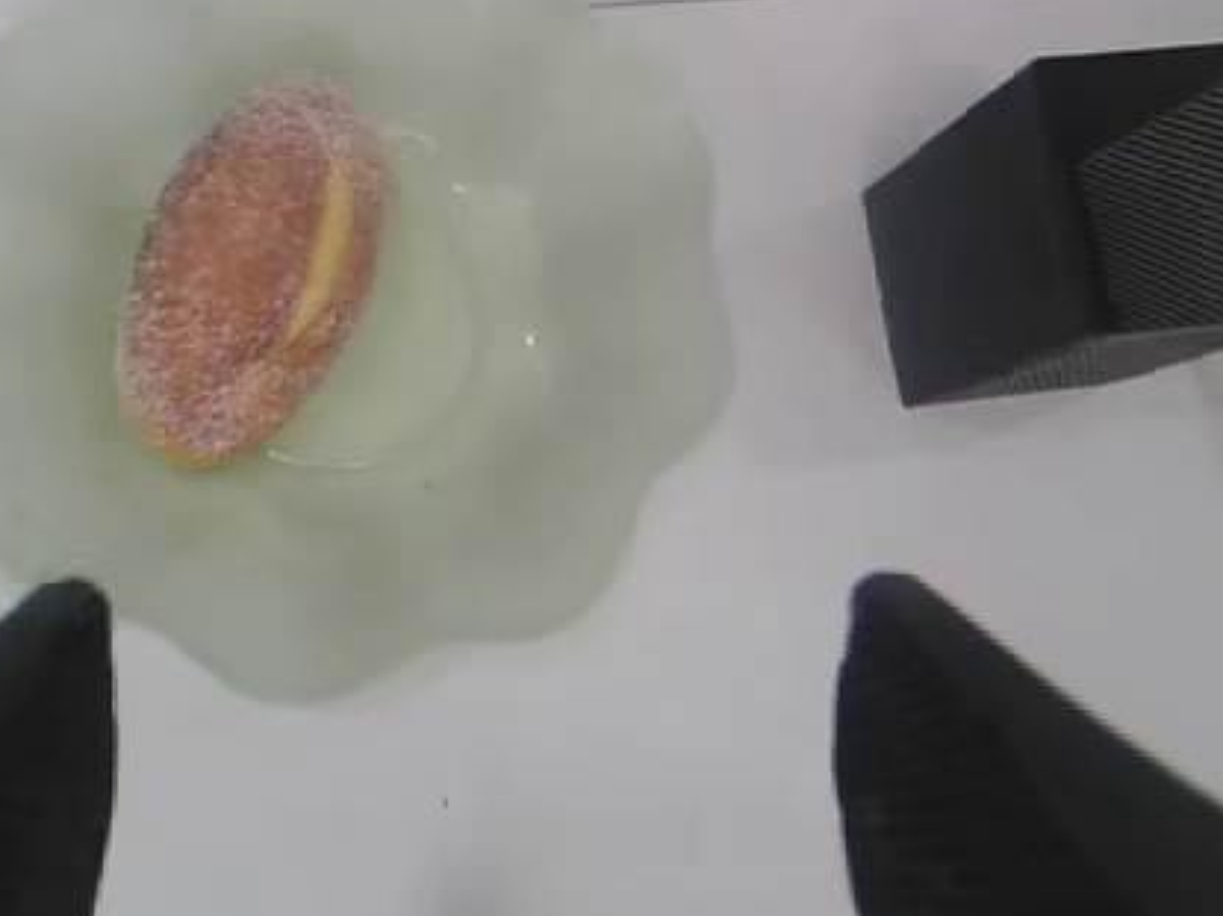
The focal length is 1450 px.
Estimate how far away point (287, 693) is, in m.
0.408
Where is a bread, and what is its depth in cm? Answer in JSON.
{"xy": [249, 266], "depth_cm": 38.1}
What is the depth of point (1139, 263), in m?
0.369
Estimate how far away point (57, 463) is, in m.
0.403
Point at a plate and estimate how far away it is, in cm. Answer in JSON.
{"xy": [596, 293], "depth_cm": 42.5}
